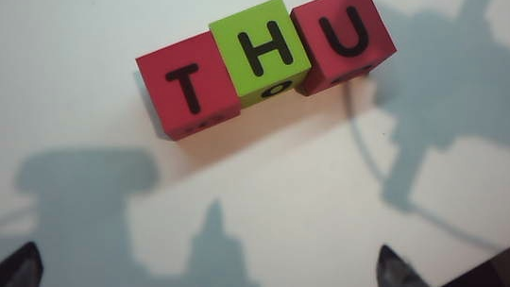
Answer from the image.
Question: Tell me whether the lime-green block at pixel column 263, row 52 sits left of the fingers.
Answer: Nope

Question: Would the gripper have to move left or right to meet the red block at pixel column 185, row 74?
Answer: left

Question: From the fingertips, how far forward (along the gripper axis) is the lime-green block at pixel column 263, row 52? I need it in millimeters. No need to be exact. Leave out the unit.
Answer: 182

